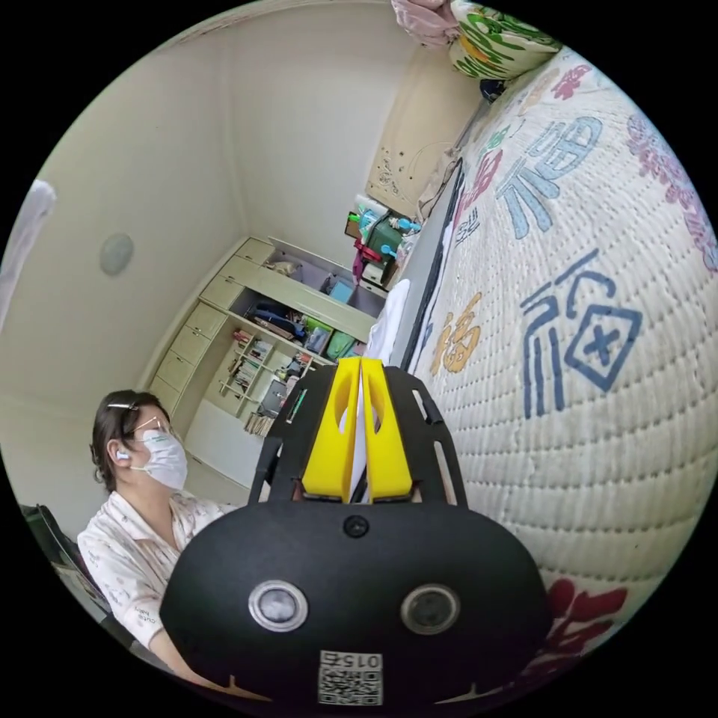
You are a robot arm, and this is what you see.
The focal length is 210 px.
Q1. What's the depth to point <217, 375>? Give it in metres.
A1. About 4.023 m.

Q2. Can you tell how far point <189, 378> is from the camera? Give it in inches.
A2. About 126.2 in.

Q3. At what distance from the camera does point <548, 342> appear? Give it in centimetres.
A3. About 9.9 cm.

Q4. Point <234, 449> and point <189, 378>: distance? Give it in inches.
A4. About 67.3 in.

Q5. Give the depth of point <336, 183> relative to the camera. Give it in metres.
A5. About 2.443 m.

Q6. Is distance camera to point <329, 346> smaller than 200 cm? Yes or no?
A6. No.

